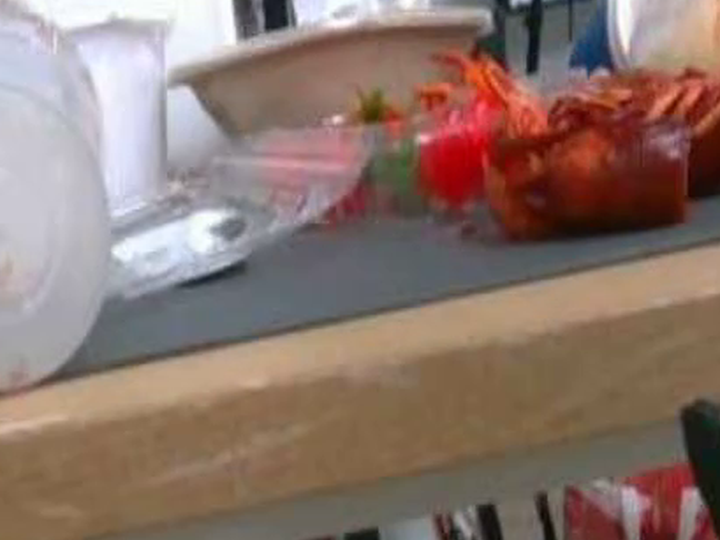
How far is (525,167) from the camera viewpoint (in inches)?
10.32

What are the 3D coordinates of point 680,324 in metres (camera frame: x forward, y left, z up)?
(0.194, -0.068, -0.010)

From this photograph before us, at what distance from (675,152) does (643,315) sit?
0.067m

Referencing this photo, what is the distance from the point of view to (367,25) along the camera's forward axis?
1.618 feet

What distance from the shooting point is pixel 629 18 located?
0.527 metres

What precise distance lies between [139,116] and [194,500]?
1.101ft

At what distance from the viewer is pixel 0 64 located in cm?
21.7

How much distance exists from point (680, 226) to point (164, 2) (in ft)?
1.988

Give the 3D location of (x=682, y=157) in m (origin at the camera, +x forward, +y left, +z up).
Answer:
(0.249, -0.087, 0.022)

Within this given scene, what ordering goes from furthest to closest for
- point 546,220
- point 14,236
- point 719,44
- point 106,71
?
point 106,71
point 719,44
point 546,220
point 14,236

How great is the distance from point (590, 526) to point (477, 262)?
50.44 inches

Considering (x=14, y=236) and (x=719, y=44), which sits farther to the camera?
(x=719, y=44)

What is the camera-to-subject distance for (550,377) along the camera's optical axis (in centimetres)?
19.1

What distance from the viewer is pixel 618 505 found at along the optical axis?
141.4cm

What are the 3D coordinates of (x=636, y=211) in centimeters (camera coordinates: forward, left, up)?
(25.0, -7.5, 1.1)

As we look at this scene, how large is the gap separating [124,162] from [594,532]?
1149mm

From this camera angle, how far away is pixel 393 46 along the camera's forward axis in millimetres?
506

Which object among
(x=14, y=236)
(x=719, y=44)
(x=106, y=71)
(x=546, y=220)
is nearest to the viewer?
(x=14, y=236)

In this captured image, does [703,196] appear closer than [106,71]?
Yes

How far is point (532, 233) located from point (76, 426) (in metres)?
0.144

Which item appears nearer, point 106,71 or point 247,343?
point 247,343

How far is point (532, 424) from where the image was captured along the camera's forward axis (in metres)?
0.191

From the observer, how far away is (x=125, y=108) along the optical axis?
1.572ft
